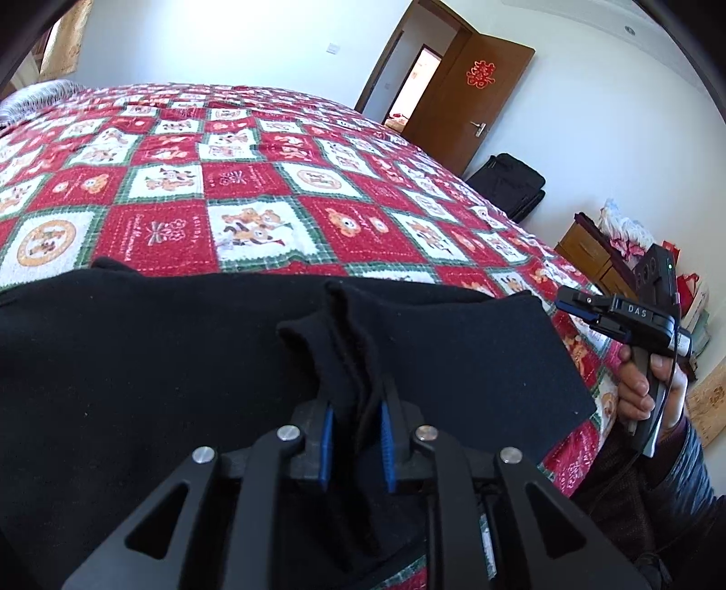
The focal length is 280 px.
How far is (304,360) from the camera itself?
11.4cm

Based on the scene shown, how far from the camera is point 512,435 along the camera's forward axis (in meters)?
0.14

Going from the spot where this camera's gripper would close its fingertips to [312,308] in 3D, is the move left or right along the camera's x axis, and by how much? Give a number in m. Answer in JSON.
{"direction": "left", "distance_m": 0.020}

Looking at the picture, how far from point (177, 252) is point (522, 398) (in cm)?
24.5

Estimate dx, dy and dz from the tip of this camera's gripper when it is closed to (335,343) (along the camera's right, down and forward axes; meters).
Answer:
(-0.007, -0.021, -0.018)

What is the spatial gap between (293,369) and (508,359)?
0.482 ft

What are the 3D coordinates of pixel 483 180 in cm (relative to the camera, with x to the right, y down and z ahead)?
(110.7, -110.6, 200.3)

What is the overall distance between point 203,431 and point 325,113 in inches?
39.48

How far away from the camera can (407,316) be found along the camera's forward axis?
0.15 m

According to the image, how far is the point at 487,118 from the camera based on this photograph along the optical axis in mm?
1848

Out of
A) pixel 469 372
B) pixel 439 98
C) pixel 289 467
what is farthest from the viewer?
pixel 439 98

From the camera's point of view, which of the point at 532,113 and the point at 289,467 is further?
the point at 532,113

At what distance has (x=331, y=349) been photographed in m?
0.11

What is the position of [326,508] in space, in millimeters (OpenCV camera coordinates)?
(-10, 73, 83)

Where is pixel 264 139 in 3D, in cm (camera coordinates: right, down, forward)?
(-13.6, -25.8, 34.9)

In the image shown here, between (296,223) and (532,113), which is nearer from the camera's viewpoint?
(296,223)

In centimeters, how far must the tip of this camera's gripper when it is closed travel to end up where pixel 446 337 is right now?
6.5

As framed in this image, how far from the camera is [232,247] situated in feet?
0.56

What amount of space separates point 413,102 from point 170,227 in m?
5.02

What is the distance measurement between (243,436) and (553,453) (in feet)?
0.74

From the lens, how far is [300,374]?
110mm

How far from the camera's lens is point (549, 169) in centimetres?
162.7

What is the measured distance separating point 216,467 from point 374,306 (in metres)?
0.10

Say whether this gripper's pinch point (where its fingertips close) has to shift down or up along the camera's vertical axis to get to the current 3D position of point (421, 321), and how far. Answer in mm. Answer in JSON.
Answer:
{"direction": "up", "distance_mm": 28}

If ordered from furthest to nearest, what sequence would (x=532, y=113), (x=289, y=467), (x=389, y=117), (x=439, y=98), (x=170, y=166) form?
(x=389, y=117) → (x=439, y=98) → (x=532, y=113) → (x=170, y=166) → (x=289, y=467)

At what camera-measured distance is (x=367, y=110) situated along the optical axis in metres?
3.48

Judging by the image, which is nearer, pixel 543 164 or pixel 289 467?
pixel 289 467
